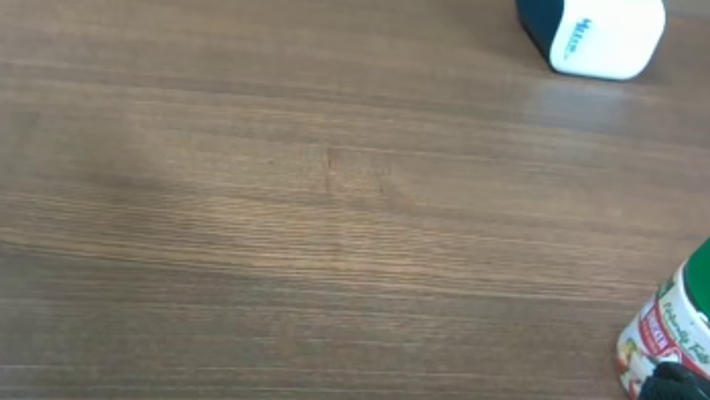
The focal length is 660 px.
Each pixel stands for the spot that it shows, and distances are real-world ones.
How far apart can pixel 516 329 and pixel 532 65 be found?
27.3 cm

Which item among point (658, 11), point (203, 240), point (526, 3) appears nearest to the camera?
point (203, 240)

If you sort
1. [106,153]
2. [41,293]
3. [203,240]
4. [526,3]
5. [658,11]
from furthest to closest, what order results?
1. [526,3]
2. [658,11]
3. [106,153]
4. [203,240]
5. [41,293]

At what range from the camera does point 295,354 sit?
28.5 centimetres

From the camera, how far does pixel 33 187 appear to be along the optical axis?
0.312 metres

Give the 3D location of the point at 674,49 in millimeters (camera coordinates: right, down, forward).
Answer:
(290, -138, 621)

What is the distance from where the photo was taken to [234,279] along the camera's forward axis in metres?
0.305

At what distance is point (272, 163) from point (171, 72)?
0.330 ft

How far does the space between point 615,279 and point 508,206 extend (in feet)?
0.226

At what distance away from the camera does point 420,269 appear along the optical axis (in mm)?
341

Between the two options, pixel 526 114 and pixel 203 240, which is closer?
pixel 203 240

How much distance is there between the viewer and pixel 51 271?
28.2 centimetres

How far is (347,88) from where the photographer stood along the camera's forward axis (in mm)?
444

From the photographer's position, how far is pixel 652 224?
0.416m

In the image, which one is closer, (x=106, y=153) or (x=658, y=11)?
(x=106, y=153)

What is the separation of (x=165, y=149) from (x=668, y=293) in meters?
0.253

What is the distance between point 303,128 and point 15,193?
16.8 centimetres

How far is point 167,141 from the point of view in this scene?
361mm

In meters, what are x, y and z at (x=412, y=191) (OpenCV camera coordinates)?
(0.032, -0.005, 0.382)

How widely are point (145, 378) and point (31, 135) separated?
6.31 inches

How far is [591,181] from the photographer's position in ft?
1.428

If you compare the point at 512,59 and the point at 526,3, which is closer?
the point at 512,59

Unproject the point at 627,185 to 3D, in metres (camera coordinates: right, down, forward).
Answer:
(0.175, -0.010, 0.442)
